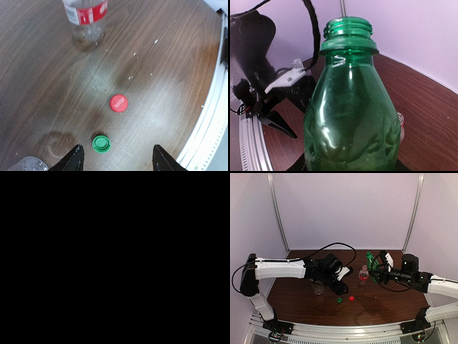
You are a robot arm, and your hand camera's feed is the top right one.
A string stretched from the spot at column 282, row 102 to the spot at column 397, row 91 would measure 47.8 cm.
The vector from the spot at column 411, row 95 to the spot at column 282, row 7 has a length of 78.6 cm.
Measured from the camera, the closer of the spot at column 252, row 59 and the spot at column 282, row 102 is the spot at column 252, row 59.
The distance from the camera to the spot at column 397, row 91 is 44.1 cm.
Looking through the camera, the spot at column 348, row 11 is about 74.7 cm away.
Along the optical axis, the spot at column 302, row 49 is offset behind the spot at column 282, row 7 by 21.5 cm.
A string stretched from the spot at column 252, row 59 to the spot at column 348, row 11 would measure 79.2 cm.
